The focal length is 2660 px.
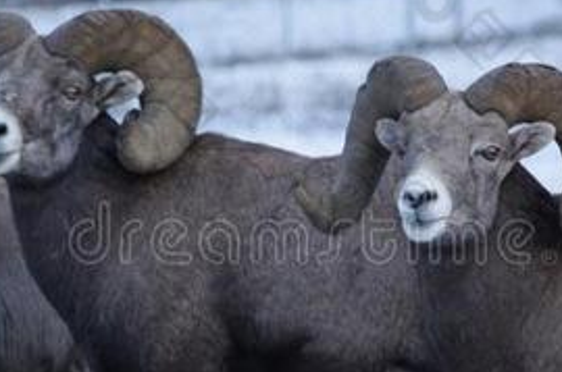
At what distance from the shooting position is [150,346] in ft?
36.2

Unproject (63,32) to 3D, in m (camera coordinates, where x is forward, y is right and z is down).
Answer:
(11.47, -0.94, -0.66)

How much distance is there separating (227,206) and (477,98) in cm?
176

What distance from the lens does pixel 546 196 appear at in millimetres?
10155

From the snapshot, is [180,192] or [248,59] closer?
[180,192]

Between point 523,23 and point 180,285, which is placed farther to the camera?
point 523,23

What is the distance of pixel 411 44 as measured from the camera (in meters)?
32.5

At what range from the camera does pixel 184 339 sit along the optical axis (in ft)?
36.1

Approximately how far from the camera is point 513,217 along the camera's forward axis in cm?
998

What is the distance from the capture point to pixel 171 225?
11.3 metres

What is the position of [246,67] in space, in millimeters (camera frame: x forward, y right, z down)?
(32473, -418, -1446)

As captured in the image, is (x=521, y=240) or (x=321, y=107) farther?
(x=321, y=107)

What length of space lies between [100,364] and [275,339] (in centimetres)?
76

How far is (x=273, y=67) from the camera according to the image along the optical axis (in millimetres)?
32376

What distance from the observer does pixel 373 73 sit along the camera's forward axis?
10295mm

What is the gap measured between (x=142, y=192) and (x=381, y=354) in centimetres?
131

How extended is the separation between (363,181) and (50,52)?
1689 mm

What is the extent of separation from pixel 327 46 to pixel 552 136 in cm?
2361

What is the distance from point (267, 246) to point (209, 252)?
0.25m

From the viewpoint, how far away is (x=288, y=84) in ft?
103

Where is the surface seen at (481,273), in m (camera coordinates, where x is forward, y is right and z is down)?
(9.86, 0.75, 0.32)
